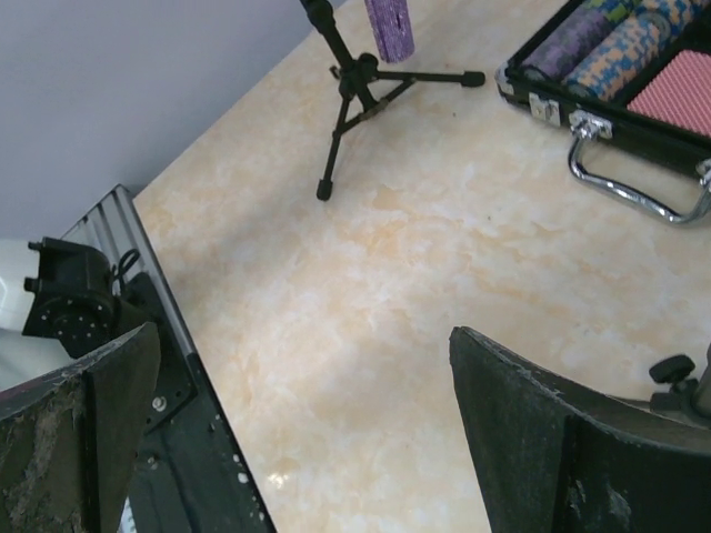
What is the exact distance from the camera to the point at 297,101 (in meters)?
0.60

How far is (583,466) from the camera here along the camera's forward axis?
0.08 meters

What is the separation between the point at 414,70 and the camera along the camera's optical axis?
53.8 centimetres

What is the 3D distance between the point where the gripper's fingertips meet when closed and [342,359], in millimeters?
262

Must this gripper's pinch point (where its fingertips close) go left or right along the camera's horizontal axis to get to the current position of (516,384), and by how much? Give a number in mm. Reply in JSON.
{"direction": "right", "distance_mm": 50}

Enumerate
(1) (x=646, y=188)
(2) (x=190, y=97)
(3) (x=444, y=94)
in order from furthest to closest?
(2) (x=190, y=97) → (3) (x=444, y=94) → (1) (x=646, y=188)

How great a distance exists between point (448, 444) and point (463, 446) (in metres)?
0.01

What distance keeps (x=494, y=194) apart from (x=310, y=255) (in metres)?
0.18

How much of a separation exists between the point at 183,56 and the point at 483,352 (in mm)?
658

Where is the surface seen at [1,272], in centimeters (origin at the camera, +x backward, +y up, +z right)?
(-36.0, -0.5, -28.3)

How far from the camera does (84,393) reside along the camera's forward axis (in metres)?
0.09

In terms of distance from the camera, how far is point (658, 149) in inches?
13.71

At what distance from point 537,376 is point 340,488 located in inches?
11.42

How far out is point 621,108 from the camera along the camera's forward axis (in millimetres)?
359

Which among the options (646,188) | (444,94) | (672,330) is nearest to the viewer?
(672,330)

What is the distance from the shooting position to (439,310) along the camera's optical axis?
389 millimetres

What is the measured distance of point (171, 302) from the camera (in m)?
0.53

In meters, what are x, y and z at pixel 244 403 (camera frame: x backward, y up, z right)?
(-0.424, -0.123, -0.100)

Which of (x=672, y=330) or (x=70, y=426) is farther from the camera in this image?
(x=672, y=330)

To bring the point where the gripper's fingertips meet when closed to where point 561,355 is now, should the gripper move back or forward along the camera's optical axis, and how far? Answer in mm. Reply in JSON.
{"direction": "forward", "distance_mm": 188}

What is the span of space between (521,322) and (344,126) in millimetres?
278

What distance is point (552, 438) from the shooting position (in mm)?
89

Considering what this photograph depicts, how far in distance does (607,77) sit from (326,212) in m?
0.26

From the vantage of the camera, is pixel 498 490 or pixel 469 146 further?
pixel 469 146

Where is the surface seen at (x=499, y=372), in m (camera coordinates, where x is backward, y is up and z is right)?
(-0.113, -0.024, 0.033)

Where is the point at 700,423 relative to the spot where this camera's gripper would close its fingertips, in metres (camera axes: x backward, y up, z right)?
(-0.103, -0.057, 0.188)

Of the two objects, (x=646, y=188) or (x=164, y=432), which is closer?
(x=646, y=188)
